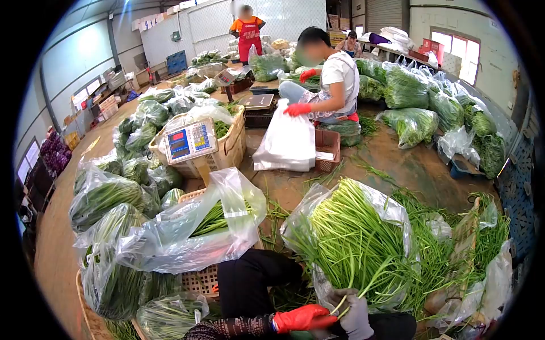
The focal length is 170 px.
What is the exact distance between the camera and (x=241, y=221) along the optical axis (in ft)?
1.184

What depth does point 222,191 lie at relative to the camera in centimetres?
36.2

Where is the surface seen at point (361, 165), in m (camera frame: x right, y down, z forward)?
(0.595, -0.063, 1.138)

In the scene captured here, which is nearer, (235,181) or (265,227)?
(235,181)

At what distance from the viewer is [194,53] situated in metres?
4.428

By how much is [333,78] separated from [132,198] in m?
1.225

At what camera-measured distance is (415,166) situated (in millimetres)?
1067

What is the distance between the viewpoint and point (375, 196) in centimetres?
62.6

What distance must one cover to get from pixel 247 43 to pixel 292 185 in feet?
7.024

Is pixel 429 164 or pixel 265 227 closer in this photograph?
pixel 265 227

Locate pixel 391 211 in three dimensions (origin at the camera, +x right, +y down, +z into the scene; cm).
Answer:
(45.3, 14.9, 58.1)

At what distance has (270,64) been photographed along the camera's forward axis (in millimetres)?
1949

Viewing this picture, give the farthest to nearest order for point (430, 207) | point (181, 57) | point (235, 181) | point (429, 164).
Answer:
1. point (181, 57)
2. point (429, 164)
3. point (430, 207)
4. point (235, 181)

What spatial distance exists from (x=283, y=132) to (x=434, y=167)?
1328 mm

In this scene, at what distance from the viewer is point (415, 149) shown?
1154 mm

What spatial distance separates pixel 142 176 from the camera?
2.601 ft

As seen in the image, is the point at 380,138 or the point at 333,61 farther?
the point at 380,138

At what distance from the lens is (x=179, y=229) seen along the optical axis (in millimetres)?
463

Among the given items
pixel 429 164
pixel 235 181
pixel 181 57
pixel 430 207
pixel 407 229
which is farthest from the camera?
pixel 181 57

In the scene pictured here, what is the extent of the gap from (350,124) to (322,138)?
0.776 feet

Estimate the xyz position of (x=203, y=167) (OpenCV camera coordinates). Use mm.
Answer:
(-359, -30, 783)

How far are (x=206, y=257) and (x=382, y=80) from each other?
6.606 ft

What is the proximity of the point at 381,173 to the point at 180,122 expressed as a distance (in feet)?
4.566
